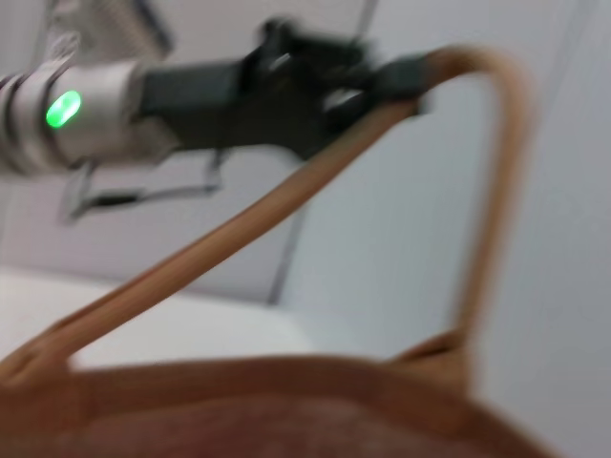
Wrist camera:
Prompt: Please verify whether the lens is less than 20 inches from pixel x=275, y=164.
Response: Nope

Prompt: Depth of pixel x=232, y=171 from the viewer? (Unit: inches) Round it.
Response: 34 inches

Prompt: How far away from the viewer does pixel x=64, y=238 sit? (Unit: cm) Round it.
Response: 82 centimetres

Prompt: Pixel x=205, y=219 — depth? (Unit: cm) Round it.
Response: 88 centimetres

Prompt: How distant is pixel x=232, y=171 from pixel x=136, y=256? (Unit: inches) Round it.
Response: 8 inches

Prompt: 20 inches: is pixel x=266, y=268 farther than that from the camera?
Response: Yep

